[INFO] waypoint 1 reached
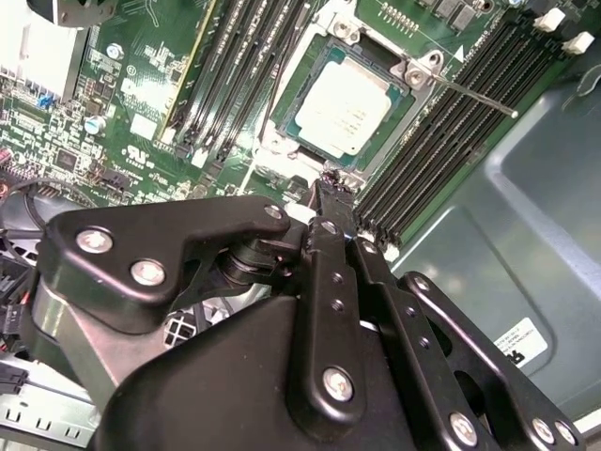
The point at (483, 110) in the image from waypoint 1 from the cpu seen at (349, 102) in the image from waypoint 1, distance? That's roughly 7.6 cm.
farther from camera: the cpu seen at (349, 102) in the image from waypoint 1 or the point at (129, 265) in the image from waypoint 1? I'd go with the cpu seen at (349, 102) in the image from waypoint 1.
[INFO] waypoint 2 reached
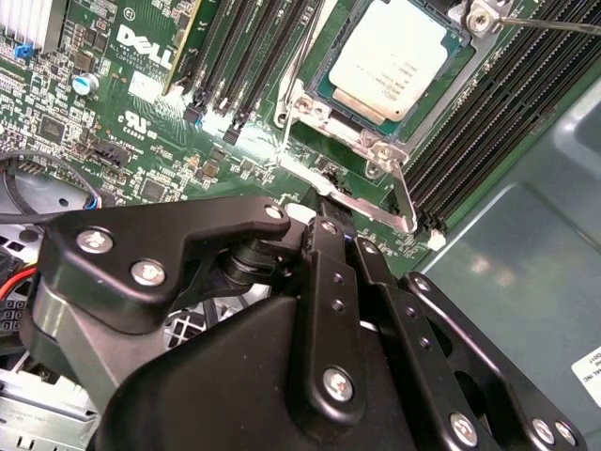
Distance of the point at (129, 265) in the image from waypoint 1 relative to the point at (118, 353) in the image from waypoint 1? Around 1.6 cm.
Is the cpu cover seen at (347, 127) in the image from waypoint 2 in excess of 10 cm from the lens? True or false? True.
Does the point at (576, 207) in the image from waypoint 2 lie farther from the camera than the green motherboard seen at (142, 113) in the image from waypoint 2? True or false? False.
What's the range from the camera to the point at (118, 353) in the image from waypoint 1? It's 6.4 cm away.
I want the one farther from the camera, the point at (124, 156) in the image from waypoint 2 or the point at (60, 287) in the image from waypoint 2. The point at (124, 156) in the image from waypoint 2, I'd say.
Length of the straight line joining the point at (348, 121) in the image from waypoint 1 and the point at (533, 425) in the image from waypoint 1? Somewhere around 16.3 cm.
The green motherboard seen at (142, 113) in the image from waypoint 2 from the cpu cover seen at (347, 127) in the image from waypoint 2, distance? ~10.5 cm
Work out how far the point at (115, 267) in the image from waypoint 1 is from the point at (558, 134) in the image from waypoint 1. Estimated: 21.5 cm.
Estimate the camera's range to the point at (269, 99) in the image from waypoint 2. Depth: 18.3 cm.
